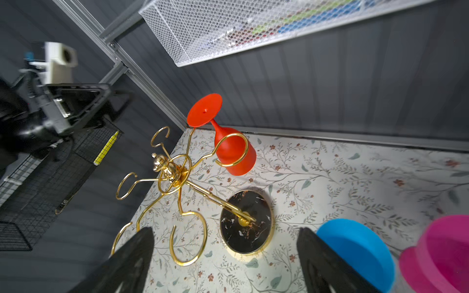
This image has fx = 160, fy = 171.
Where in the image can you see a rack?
175,175
